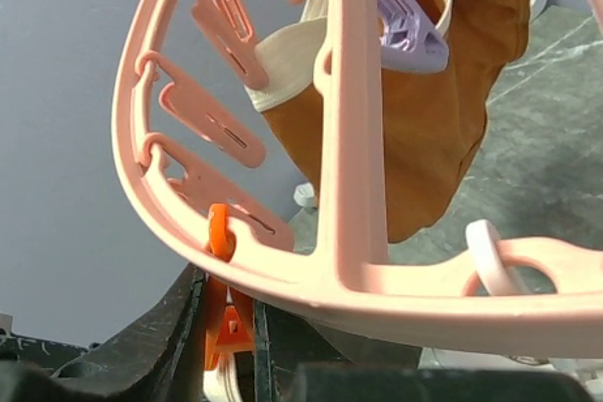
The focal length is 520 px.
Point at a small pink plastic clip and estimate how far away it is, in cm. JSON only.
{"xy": [183, 97], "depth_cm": 21.9}
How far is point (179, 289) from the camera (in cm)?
12.0
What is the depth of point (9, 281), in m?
0.606
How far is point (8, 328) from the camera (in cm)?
22.4
